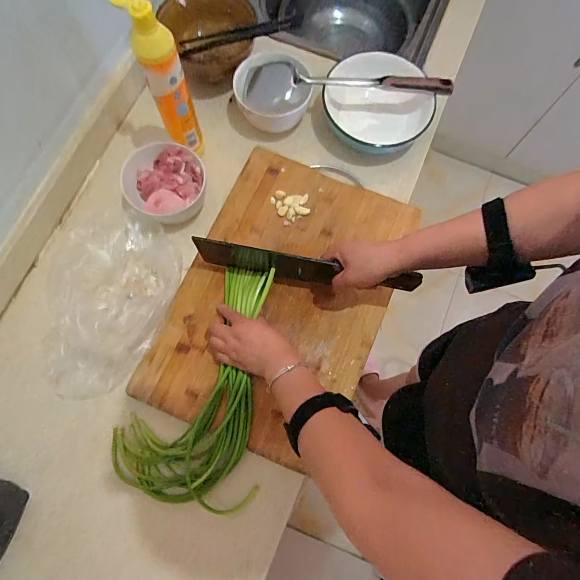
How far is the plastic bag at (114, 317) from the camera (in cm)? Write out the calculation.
Opposite edges: (143, 223), (57, 394)
Real span ≈ 28.6 cm
Apparent span = √((143 - 57)² + (394 - 223)²) = 191 px
Focal length ≈ 350 px
Depth = focal length · real span / apparent span = 350 · 28.6 / 191 = 52.4 cm
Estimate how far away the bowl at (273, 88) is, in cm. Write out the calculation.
Opposite edges: (273, 52), (273, 134)
Real span ≈ 14.5 cm
Apparent span = 134 - 52 = 82 px
Depth = focal length · real span / apparent span = 350 · 14.5 / 82 = 61.9 cm
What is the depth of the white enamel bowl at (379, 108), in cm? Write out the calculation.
Opposite edges: (322, 101), (437, 101)
Real span ≈ 21.0 cm
Apparent span = 437 - 322 = 115 px
Depth = focal length · real span / apparent span = 350 · 21.0 / 115 = 63.9 cm
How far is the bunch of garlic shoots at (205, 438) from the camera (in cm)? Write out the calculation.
Opposite edges: (233, 268), (212, 513)
Real span ≈ 36.8 cm
Apparent span = √((233 - 212)² + (513 - 268)²) = 246 px
Depth = focal length · real span / apparent span = 350 · 36.8 / 246 = 52.4 cm
